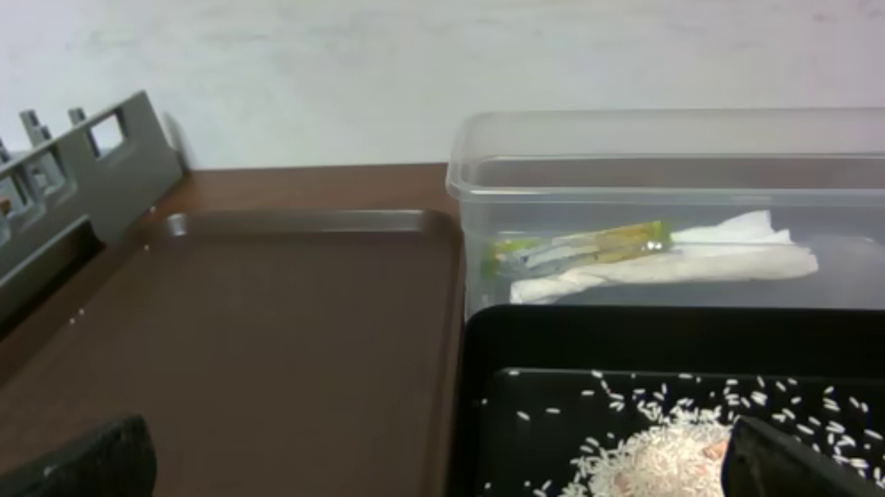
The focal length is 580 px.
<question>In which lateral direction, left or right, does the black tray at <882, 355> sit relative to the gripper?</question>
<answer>right</answer>
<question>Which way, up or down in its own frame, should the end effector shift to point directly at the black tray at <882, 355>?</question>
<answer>down</answer>
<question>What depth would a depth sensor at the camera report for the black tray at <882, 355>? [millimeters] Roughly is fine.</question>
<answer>308</answer>
